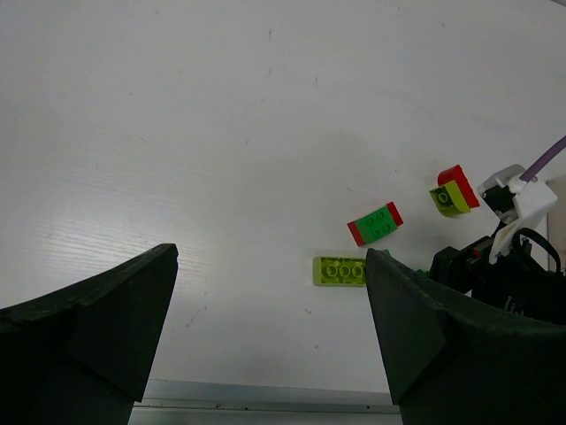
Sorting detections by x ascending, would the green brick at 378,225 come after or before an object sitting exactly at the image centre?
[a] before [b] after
b
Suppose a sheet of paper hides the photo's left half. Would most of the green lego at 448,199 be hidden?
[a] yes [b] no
b
